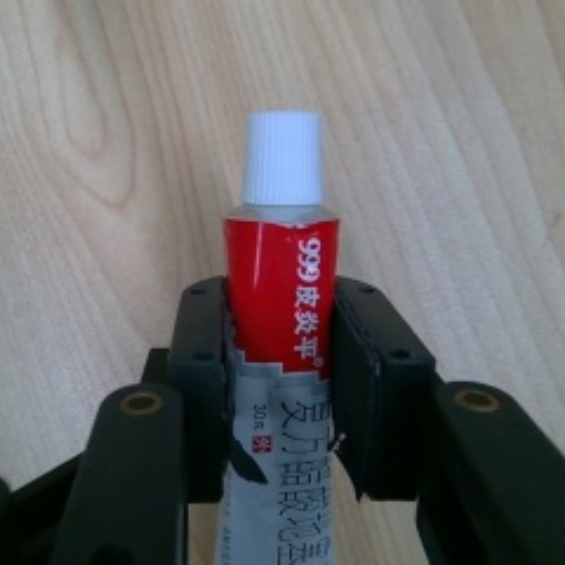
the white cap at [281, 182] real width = 1.2 centimeters
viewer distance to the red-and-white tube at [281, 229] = 8.1 centimeters
